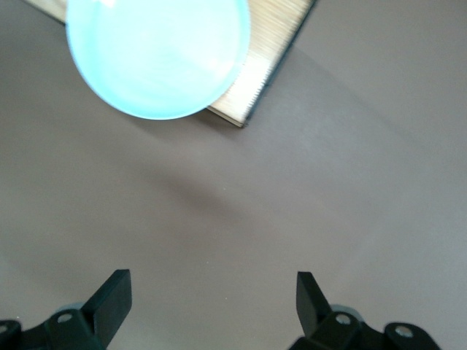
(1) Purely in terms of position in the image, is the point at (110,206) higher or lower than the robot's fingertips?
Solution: Higher
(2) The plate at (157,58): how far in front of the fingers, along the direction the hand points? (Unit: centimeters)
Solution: 16.3 cm
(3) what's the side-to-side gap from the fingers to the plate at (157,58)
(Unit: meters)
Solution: Left 0.072 m
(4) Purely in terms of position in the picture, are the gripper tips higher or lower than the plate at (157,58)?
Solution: Lower
